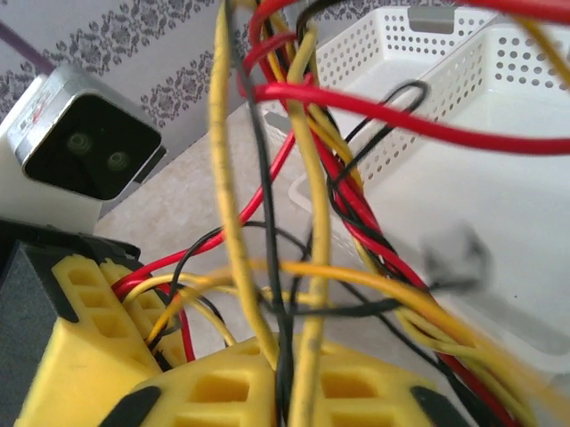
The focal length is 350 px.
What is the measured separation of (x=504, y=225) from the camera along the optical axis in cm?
33.0

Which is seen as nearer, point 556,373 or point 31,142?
point 31,142

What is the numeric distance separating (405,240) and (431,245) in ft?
0.08

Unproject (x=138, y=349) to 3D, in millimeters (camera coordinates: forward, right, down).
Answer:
(110, -46, 42)

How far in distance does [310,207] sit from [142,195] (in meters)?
0.40

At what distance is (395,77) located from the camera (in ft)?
1.85

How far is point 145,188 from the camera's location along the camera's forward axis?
62.2 cm

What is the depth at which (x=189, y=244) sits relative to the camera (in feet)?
1.57

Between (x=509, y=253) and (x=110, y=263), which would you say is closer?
(x=110, y=263)

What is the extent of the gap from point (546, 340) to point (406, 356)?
10.2 centimetres

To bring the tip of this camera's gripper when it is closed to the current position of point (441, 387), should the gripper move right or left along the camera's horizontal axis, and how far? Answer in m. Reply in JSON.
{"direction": "right", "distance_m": 0.118}

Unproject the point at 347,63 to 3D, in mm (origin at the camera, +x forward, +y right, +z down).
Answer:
(585, 105, -258)

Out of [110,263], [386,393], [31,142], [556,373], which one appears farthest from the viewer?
[556,373]

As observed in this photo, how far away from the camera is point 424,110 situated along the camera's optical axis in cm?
41.7

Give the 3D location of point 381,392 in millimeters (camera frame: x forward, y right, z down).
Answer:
(62, 17, 31)

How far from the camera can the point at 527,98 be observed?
426 mm

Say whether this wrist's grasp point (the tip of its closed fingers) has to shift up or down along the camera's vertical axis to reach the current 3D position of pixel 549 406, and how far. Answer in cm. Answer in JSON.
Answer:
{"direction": "down", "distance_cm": 9.1}

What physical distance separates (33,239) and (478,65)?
0.50 meters

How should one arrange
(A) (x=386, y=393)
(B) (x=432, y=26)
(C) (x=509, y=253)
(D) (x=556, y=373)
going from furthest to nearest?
(B) (x=432, y=26) > (C) (x=509, y=253) > (D) (x=556, y=373) > (A) (x=386, y=393)

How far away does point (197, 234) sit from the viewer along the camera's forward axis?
48.6cm

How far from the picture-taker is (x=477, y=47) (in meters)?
0.42

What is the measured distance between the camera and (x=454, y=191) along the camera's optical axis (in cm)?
37.7

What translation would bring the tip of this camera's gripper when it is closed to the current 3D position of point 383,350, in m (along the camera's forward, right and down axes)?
(0.204, 0.083, 0.078)

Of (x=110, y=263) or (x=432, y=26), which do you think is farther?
(x=432, y=26)

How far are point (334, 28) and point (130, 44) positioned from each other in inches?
16.55

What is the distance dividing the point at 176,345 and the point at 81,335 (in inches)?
1.44

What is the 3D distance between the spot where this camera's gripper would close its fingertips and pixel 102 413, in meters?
0.06
